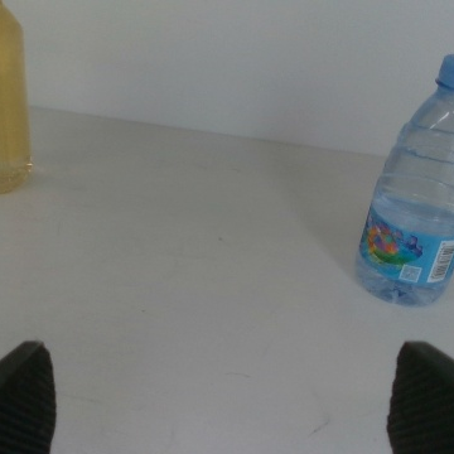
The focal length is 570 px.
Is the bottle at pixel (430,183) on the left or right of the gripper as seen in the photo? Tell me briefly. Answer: Hmm, right.
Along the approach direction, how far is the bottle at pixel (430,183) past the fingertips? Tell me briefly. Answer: Roughly 24.4 centimetres ahead of the tips.
